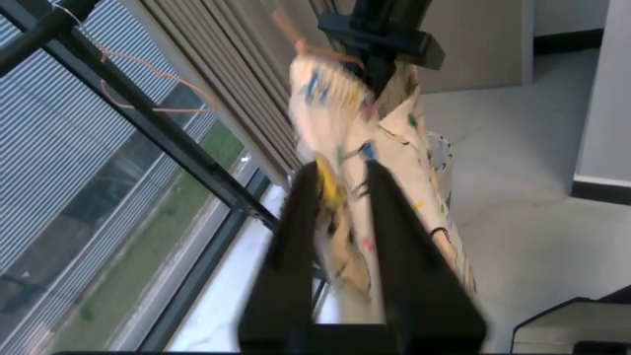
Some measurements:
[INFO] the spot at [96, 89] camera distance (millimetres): 1173
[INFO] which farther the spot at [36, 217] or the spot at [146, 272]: spot at [146, 272]
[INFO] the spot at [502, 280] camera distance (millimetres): 995
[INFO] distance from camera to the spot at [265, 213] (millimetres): 859
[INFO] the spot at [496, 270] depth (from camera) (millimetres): 1019
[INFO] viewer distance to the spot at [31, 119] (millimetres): 1055
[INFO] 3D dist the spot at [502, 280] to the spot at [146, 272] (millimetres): 1380
